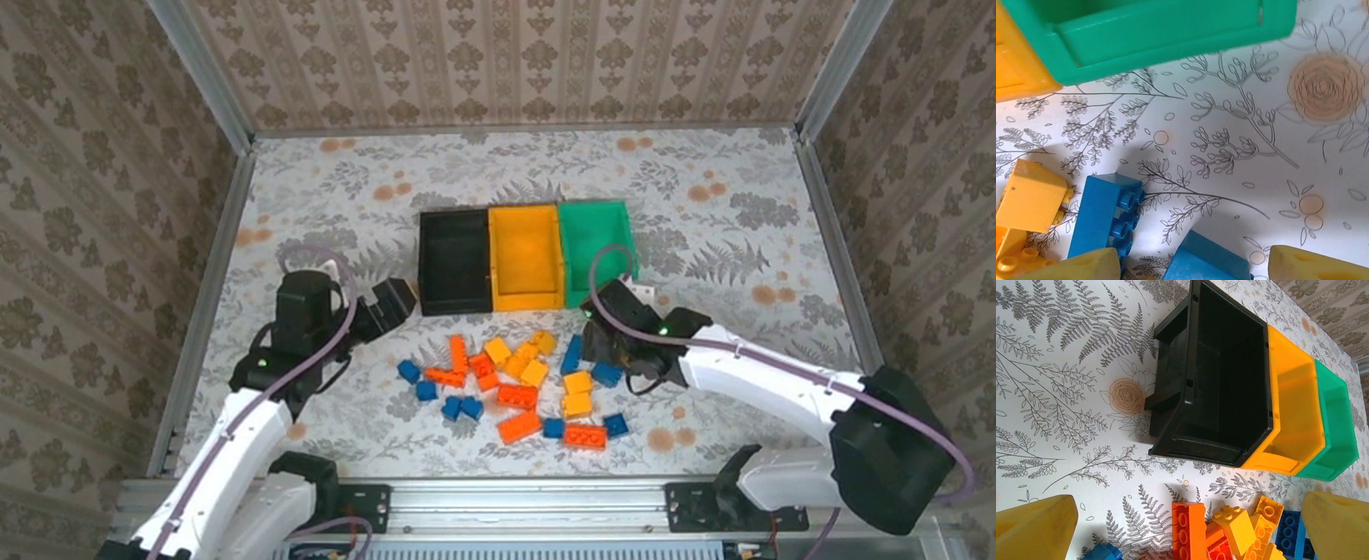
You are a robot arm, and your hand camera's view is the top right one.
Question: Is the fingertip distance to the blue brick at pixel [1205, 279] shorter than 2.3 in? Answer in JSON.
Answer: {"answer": true}

